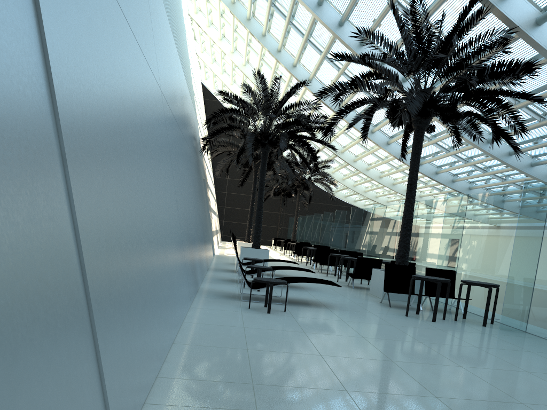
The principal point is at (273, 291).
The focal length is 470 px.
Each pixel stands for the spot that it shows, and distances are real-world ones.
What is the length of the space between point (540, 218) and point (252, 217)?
15.5 m

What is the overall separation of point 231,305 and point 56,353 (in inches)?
232

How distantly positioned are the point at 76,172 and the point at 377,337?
4.93 metres

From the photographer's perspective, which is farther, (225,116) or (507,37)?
(225,116)

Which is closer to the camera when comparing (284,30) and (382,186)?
(284,30)

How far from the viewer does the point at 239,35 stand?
24222 mm

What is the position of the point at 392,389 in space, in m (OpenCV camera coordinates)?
(1.08, 0.89, 4.21)

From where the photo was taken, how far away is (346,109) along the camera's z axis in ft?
38.3

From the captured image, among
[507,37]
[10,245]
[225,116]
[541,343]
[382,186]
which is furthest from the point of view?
[382,186]

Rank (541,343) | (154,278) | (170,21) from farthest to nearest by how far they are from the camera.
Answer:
(170,21) > (541,343) > (154,278)

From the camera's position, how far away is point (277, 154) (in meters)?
14.7

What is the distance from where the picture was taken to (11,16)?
1.88 meters

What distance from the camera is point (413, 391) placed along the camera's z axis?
13.9 ft

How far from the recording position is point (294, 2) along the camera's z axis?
16.8 metres

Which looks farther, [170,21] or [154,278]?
[170,21]

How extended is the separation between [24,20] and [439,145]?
2029 cm

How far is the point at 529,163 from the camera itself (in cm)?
1713

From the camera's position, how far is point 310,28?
687 inches

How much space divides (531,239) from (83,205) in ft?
26.0

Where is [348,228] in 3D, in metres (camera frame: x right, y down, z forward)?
(3.44, -2.88, 21.36)

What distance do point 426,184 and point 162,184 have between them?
23.3 m

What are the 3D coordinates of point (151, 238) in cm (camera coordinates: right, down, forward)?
(-117, -51, 448)

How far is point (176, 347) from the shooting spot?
4.84 meters
